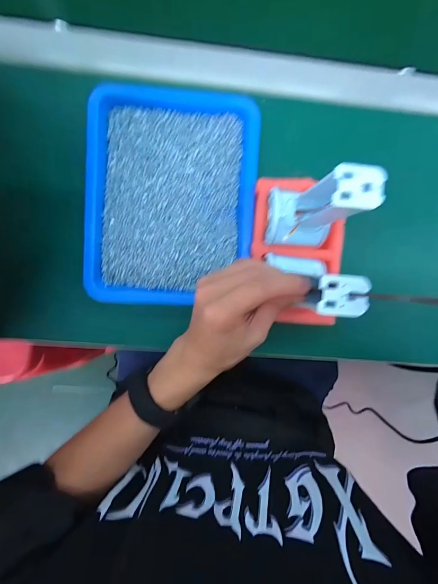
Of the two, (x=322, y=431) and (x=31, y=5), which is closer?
(x=322, y=431)

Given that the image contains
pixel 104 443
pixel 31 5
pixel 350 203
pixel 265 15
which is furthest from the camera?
pixel 265 15

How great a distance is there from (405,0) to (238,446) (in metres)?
0.926

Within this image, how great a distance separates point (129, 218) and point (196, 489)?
0.919ft

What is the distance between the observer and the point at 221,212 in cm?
35.0

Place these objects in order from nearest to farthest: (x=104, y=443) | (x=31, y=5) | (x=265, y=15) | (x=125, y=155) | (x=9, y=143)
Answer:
(x=104, y=443) → (x=125, y=155) → (x=9, y=143) → (x=31, y=5) → (x=265, y=15)

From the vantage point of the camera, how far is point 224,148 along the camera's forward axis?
0.341 meters

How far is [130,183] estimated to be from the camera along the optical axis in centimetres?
33.7

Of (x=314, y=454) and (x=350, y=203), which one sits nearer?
(x=350, y=203)

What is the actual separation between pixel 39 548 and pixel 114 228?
0.276m

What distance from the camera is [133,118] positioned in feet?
1.088

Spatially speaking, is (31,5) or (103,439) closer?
(103,439)

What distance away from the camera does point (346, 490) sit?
27.6 cm

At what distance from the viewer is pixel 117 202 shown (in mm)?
336

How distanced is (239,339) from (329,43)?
89.1cm

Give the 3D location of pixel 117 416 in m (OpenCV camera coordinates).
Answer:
(-0.101, 0.125, 0.314)

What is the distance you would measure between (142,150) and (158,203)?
0.192 feet

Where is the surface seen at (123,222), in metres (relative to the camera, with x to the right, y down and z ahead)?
(-0.102, -0.075, 0.335)

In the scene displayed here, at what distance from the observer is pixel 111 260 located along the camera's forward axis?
0.338 meters

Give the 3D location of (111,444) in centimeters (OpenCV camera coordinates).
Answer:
(-10.5, 14.9, 30.5)

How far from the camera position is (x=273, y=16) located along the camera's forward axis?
0.798 m

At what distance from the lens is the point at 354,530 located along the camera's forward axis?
0.797 ft

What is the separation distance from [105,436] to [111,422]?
13 millimetres
